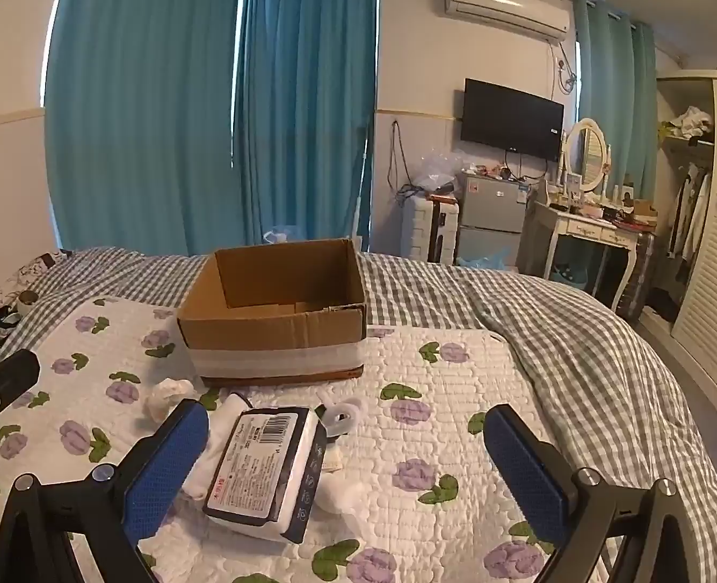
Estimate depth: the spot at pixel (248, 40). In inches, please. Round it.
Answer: 66in
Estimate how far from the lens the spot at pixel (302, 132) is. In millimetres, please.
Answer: 2010mm
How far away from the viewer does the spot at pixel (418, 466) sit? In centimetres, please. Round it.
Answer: 30cm
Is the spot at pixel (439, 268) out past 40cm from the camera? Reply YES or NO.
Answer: YES
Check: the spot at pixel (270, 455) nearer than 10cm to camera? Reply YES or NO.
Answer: NO
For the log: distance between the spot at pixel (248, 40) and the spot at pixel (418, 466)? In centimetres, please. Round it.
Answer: 248cm
